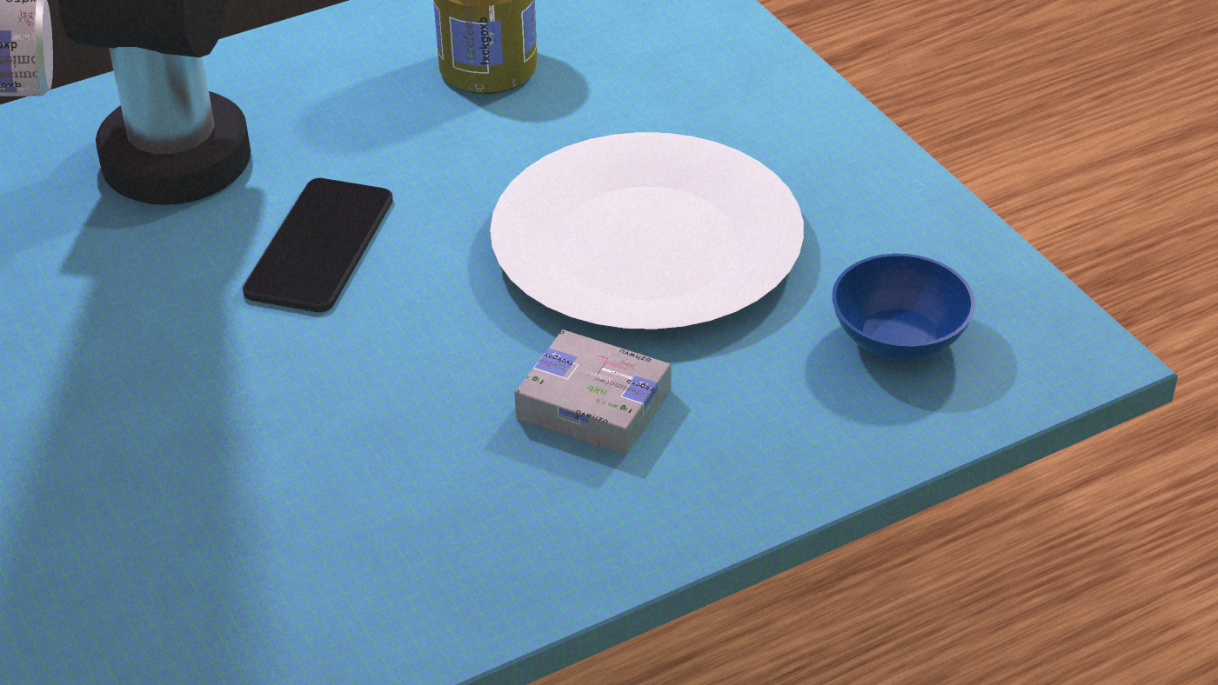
the phone at pixel (x=318, y=245) / the spot at pixel (x=1192, y=75) distance = 1.79 m
depth at the bowl at pixel (x=902, y=305) = 1.59 m
est. distance the plate at pixel (x=646, y=230) to the box at pixel (x=593, y=391) = 0.22 m
the box at pixel (x=593, y=391) distance from lens = 1.49 m
the plate at pixel (x=646, y=230) depth from viewpoint = 1.66 m
